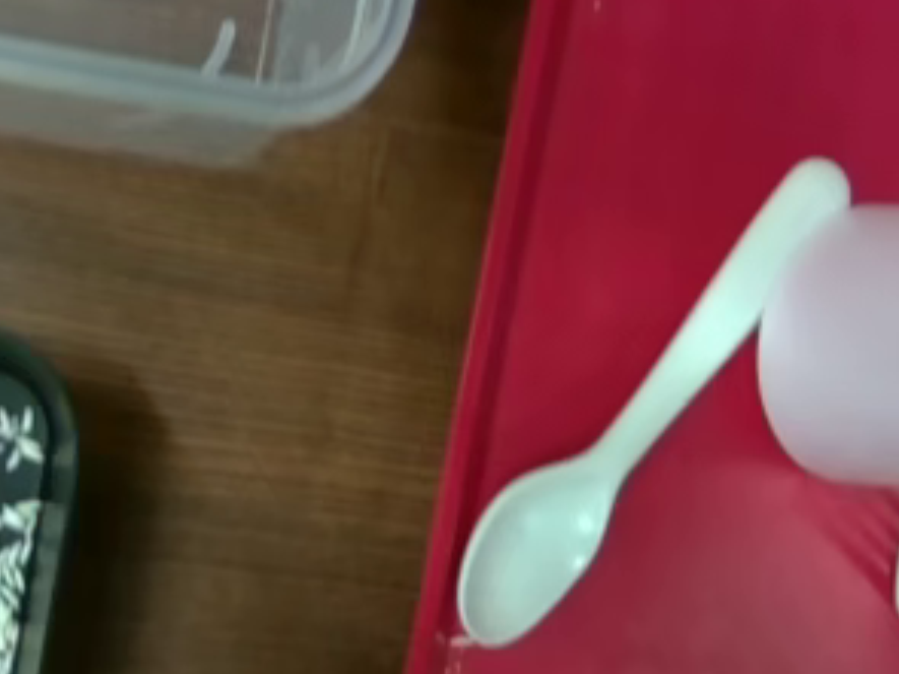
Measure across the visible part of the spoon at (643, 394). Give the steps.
Real span ≈ 15.8 cm
Edge pixels: (467, 630), (820, 159)
Span in the image = √((820 − 467)² + (630 − 159)²) = 589 px
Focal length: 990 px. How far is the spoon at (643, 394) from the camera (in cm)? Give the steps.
Distance = focal length × real span / span in the image = 990 × 15.8 / 589 = 26.6 cm
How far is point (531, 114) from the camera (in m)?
0.256
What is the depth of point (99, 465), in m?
0.247
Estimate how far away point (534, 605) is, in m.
0.264
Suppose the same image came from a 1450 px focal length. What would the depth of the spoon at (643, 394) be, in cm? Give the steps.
Distance = focal length × real span / span in the image = 1450 × 15.8 / 589 = 38.9 cm
